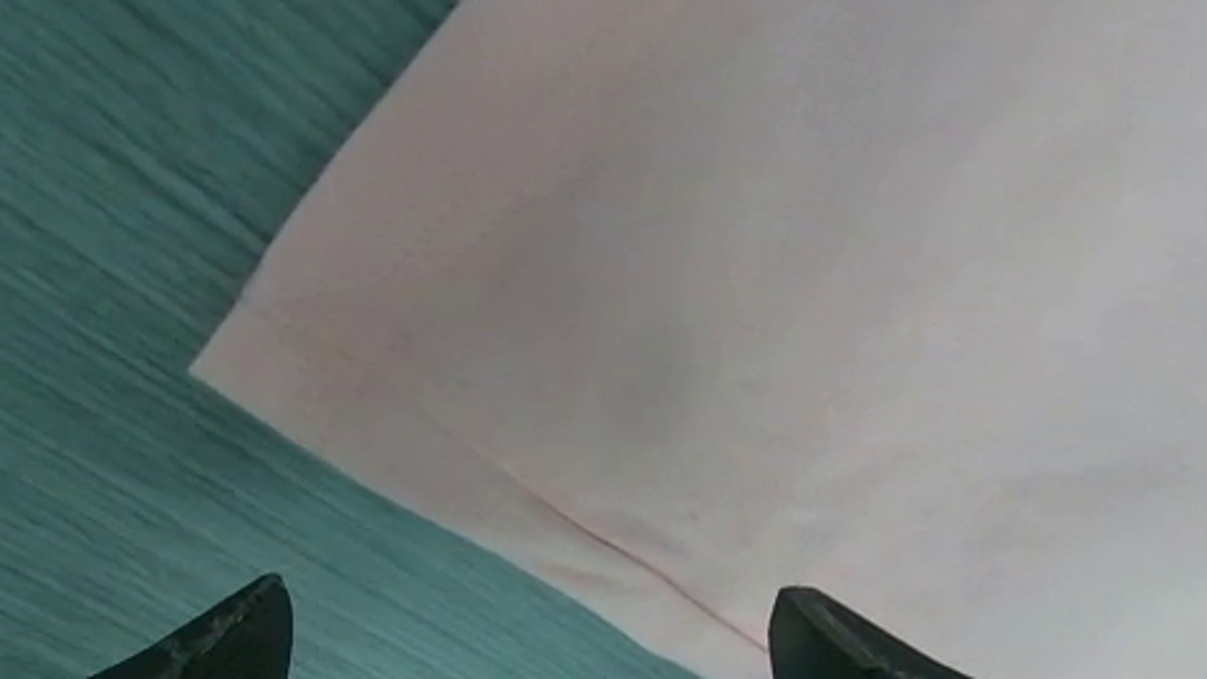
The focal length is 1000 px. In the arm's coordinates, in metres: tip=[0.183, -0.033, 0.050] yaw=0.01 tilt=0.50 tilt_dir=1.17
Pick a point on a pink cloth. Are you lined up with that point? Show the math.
Pink cloth: pixel (879, 243)
Where the gripper would land: (500, 516)
Error right in the image ≈ 0.066 m
Error up in the image ≈ 0.046 m
Image right, in the arm's axes = (cos(yaw), sin(yaw)) = (cos(0.01), sin(0.01)) = (1.000, 0.010)
Image up, in the arm's axes = (-sin(yaw), cos(yaw)) = (-0.010, 1.000)
Move = error right × image right + error up × image up = 0.066 × (1.000, 0.010) + 0.046 × (-0.010, 1.000) = (0.066, 0.047) m
Goal = tip + move = (0.183, -0.033) + (0.066, 0.047) = (0.249, 0.014) m
Distance to move = √(0.066² + 0.047²) = 0.081 m
Lined up (within 0.02 m)? 0.081 ≥ 0.02, so no
